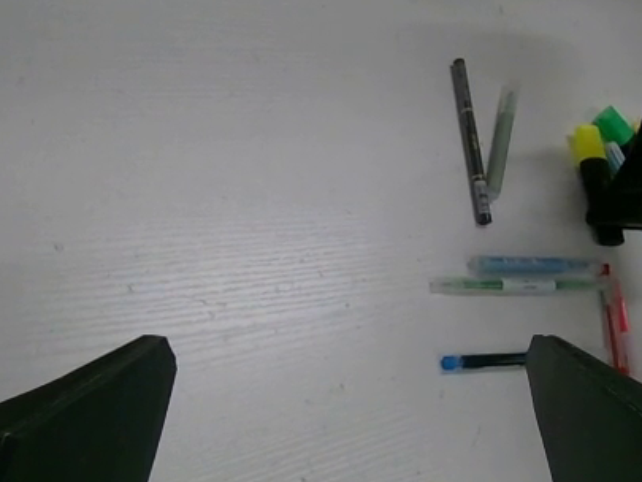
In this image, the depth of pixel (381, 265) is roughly 398 mm.
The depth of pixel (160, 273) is 346 mm.
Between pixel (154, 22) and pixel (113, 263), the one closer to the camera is pixel (113, 263).
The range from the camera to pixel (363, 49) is 467 mm.
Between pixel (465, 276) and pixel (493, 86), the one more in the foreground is pixel (465, 276).
